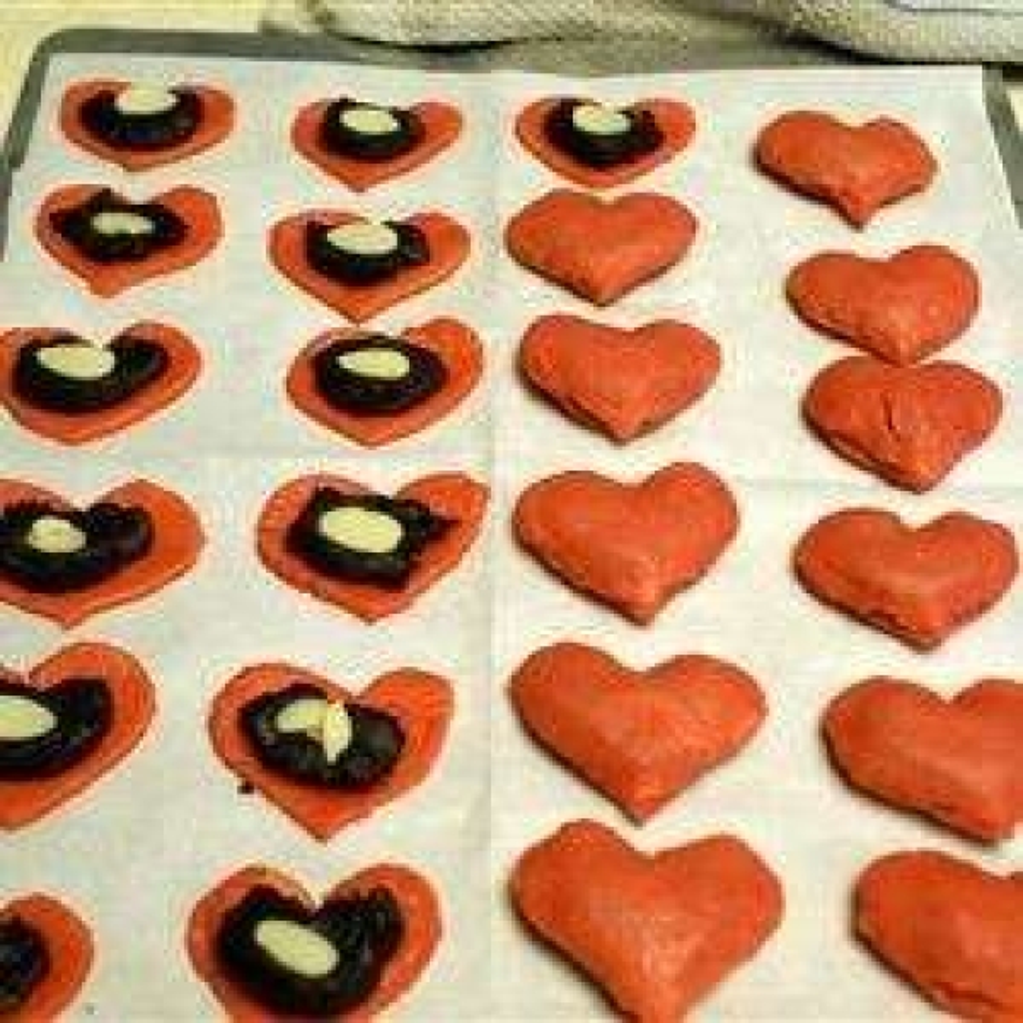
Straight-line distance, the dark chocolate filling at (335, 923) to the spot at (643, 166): 29.1 cm.
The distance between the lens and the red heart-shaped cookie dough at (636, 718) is 71.0 cm.
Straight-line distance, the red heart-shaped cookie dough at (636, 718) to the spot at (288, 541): 11.2 cm.
